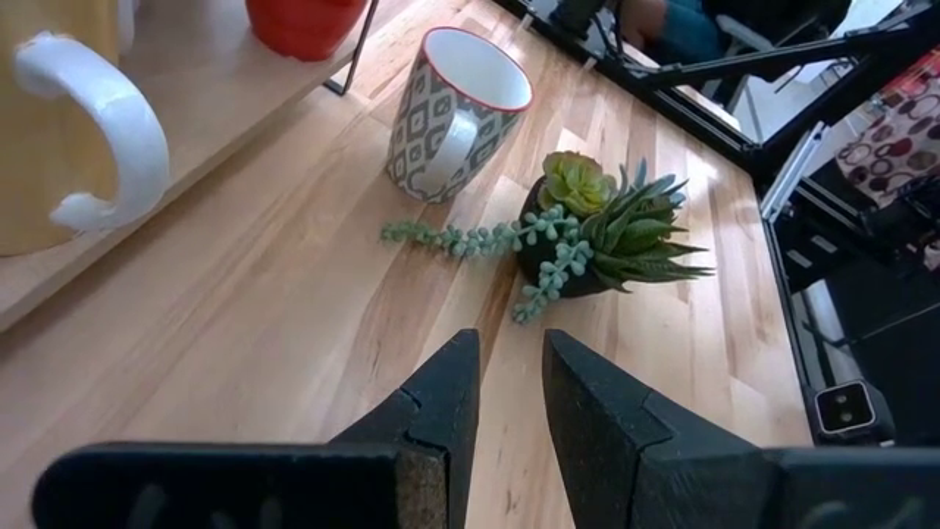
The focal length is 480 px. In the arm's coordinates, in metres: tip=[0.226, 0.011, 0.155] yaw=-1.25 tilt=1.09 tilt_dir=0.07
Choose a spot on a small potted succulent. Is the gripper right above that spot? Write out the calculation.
Small potted succulent: at (592, 229)
Going straight down, the gripper lands at: (345, 512)
Error right in the picture ~ 0.120 m
Error up in the picture ~ 0.169 m
Picture right, in the arm's axes = (cos(yaw), sin(yaw)) = (cos(-1.25), sin(-1.25)) = (0.315, -0.949)
Picture up, in the arm's axes = (-sin(yaw), cos(yaw)) = (0.949, 0.315)
Move = error right * picture right + error up * picture up = 0.120 * (0.315, -0.949) + 0.169 * (0.949, 0.315) = (0.198, -0.061) m
Target = tip + move = (0.226, 0.011) + (0.198, -0.061) = (0.424, -0.050) m
Length of the move = sqrt(0.198**2 + (-0.061)**2) = 0.207 m
Lined up (within 0.02 m)? 0.207 >= 0.02, so no
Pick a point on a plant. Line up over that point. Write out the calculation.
Plant: at (579, 188)
Going straight down, the gripper lands at: (345, 512)
Error right in the picture ~ 0.116 m
Error up in the picture ~ 0.208 m
Picture right, in the arm's axes = (cos(yaw), sin(yaw)) = (cos(-1.25), sin(-1.25)) = (0.315, -0.949)
Picture up, in the arm's axes = (-sin(yaw), cos(yaw)) = (0.949, 0.315)
Move = error right * picture right + error up * picture up = 0.116 * (0.315, -0.949) + 0.208 * (0.949, 0.315) = (0.234, -0.045) m
Target = tip + move = (0.226, 0.011) + (0.234, -0.045) = (0.460, -0.034) m
Length of the move = sqrt(0.234**2 + (-0.045)**2) = 0.238 m
Lined up to begin with (within 0.02 m)? 0.238 >= 0.02, so no
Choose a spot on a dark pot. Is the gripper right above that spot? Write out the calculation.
Dark pot: at (582, 285)
Going straight down, the gripper lands at: (345, 512)
Error right in the picture ~ 0.133 m
Error up in the picture ~ 0.150 m
Picture right, in the arm's axes = (cos(yaw), sin(yaw)) = (cos(-1.25), sin(-1.25)) = (0.315, -0.949)
Picture up, in the arm's axes = (-sin(yaw), cos(yaw)) = (0.949, 0.315)
Move = error right * picture right + error up * picture up = 0.133 * (0.315, -0.949) + 0.150 * (0.949, 0.315) = (0.184, -0.079) m
Target = tip + move = (0.226, 0.011) + (0.184, -0.079) = (0.410, -0.068) m
Length of the move = sqrt(0.184**2 + (-0.079)**2) = 0.200 m
Lined up (within 0.02 m)? 0.200 >= 0.02, so no
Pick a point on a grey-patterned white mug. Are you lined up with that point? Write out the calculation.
Grey-patterned white mug: at (491, 83)
Going straight down, the gripper lands at: (345, 512)
Error right in the picture ~ 0.041 m
Error up in the picture ~ 0.275 m
Picture right, in the arm's axes = (cos(yaw), sin(yaw)) = (cos(-1.25), sin(-1.25)) = (0.315, -0.949)
Picture up, in the arm's axes = (-sin(yaw), cos(yaw)) = (0.949, 0.315)
Move = error right * picture right + error up * picture up = 0.041 * (0.315, -0.949) + 0.275 * (0.949, 0.315) = (0.274, 0.048) m
Target = tip + move = (0.226, 0.011) + (0.274, 0.048) = (0.500, 0.059) m
Length of the move = sqrt(0.274**2 + 0.048**2) = 0.278 m
Lined up (within 0.02 m)? 0.278 >= 0.02, so no
